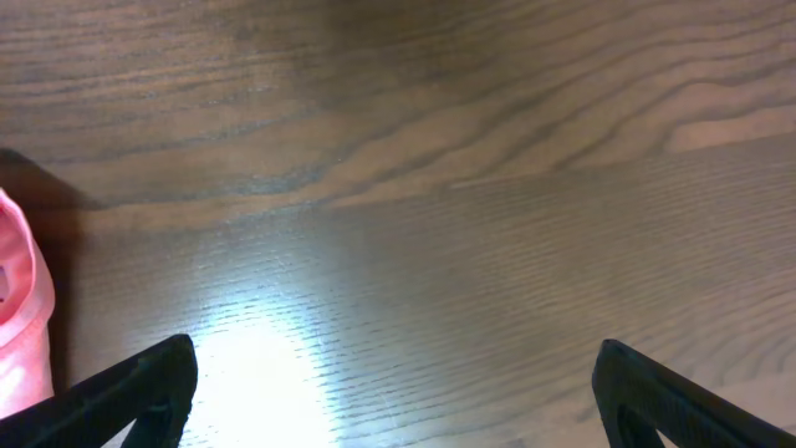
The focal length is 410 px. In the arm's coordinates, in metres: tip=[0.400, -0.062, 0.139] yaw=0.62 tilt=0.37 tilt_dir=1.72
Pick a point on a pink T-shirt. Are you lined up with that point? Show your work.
Pink T-shirt: pixel (26, 281)
Where the gripper would land: (352, 256)
Offset right in the picture: about -0.166 m
Offset up in the picture: about -0.007 m
Picture right, in the arm's axes = (cos(yaw), sin(yaw)) = (cos(0.62), sin(0.62)) = (0.814, 0.581)
Picture up, in the arm's axes = (-sin(yaw), cos(yaw)) = (-0.581, 0.814)
Move = offset right * picture right + offset up * picture up = -0.166 * (0.814, 0.581) + (-0.007) * (-0.581, 0.814) = (-0.131, -0.102) m
Goal = tip + move = (0.400, -0.062) + (-0.131, -0.102) = (0.269, -0.164) m
Distance to move = sqrt((-0.131)^2 + (-0.102)^2) = 0.166 m
Lined up (within 0.02 m)? 0.166 >= 0.02, so no
